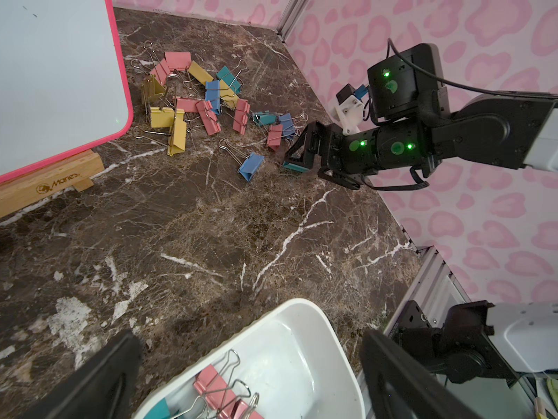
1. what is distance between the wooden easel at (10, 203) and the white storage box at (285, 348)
roughly 33.3 cm
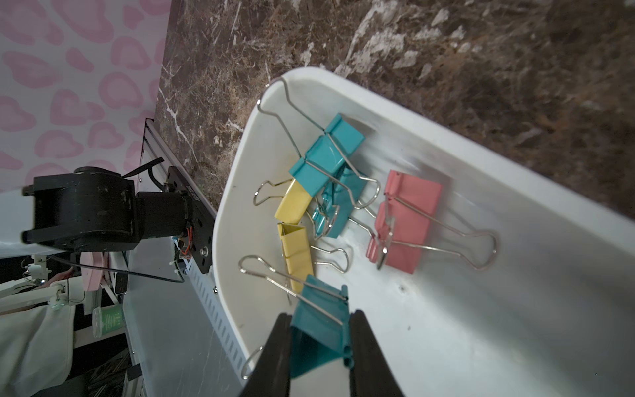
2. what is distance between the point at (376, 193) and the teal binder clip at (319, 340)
roughly 10.0 cm
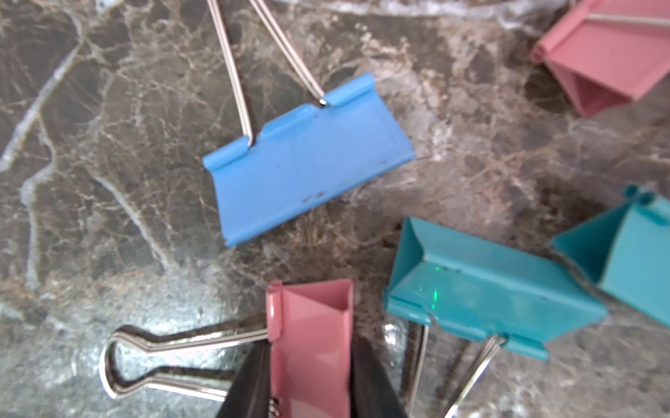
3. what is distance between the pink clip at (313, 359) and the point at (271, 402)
roughly 1.6 cm
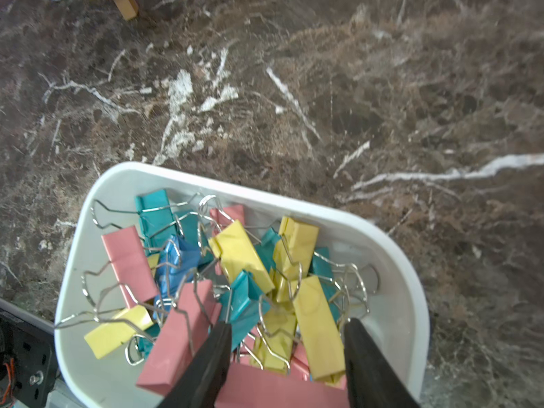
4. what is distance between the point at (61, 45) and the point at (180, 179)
roughly 36.9 cm
